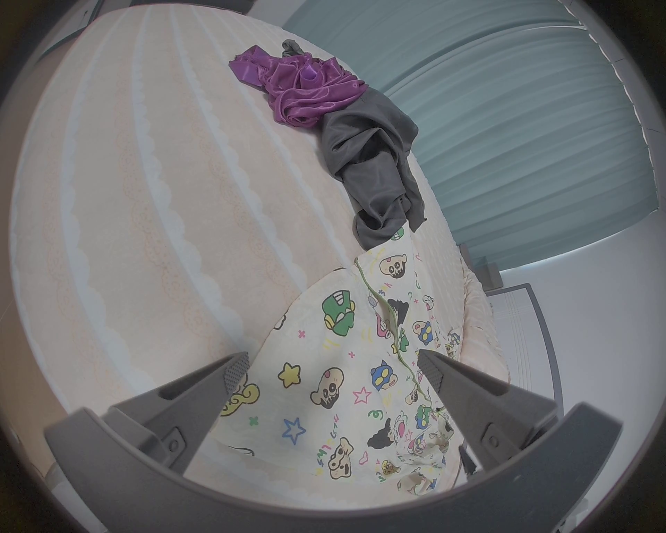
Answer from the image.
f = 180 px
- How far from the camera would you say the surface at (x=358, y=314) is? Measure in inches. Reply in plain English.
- In this image, the depth of the surface at (x=358, y=314) is roughly 8 inches.
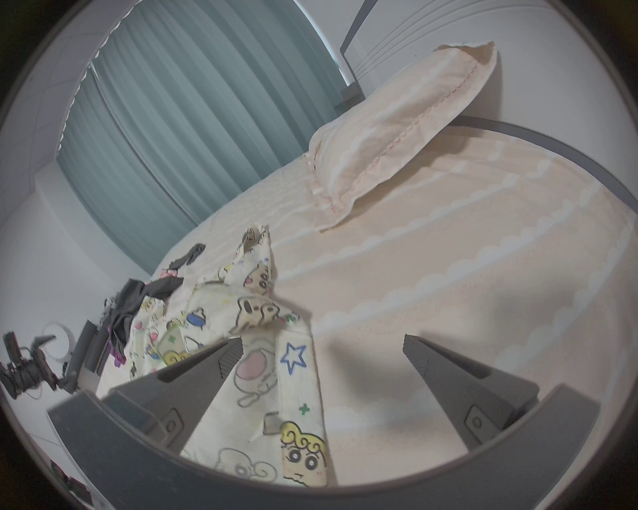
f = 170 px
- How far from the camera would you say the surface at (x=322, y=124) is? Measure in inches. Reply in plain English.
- In this image, the depth of the surface at (x=322, y=124) is roughly 44 inches.
